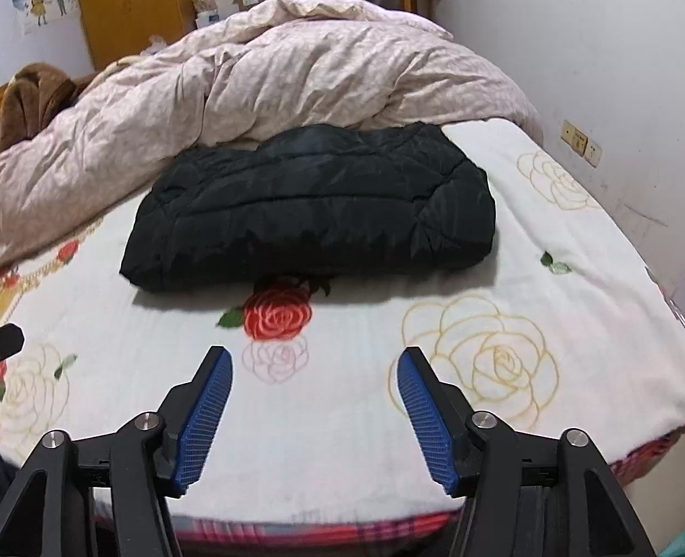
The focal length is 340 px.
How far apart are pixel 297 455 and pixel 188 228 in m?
0.290

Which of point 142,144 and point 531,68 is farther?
point 531,68

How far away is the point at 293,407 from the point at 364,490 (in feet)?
0.363

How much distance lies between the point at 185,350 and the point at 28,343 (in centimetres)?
31.9

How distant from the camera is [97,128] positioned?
524 mm

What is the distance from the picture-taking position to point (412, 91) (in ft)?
2.120

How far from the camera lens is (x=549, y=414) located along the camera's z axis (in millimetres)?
279

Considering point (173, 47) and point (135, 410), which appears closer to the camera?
point (135, 410)

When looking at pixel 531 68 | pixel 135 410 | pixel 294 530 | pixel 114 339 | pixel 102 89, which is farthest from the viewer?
pixel 531 68

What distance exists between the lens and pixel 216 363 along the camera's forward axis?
0.101 metres

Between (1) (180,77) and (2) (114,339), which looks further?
(1) (180,77)

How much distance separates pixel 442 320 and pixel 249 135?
0.612 m

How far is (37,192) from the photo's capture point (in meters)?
0.463

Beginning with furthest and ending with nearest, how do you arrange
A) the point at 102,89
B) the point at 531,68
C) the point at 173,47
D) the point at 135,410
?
the point at 531,68 > the point at 173,47 > the point at 102,89 > the point at 135,410

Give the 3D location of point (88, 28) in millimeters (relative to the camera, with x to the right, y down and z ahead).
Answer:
(-1854, -1875, 1451)

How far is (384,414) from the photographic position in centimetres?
31.2

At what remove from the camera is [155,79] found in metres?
0.577

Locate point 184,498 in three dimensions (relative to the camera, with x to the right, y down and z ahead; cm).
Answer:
(-15.1, 22.2, 25.7)

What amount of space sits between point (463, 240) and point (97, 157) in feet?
2.249

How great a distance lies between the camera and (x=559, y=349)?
0.322 meters

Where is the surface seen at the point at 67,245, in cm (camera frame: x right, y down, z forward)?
(-57.7, -6.5, 53.9)

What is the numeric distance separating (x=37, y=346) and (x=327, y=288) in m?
0.470

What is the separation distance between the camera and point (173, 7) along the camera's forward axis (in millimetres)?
1573
